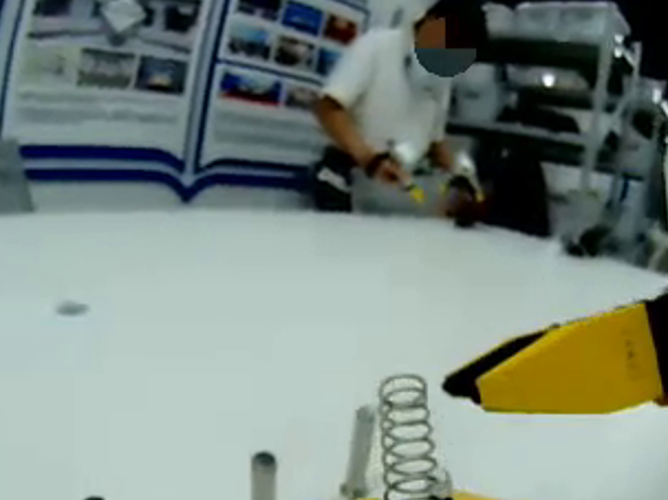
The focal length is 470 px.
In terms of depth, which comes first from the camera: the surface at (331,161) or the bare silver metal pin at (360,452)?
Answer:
The bare silver metal pin at (360,452).
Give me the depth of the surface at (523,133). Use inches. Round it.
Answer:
Around 89in.
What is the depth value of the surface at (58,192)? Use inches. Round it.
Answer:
Around 74in.
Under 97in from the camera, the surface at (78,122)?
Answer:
Yes.
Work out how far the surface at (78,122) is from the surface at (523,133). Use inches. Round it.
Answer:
Around 86in.
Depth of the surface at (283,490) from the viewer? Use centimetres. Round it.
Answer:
Around 24cm.
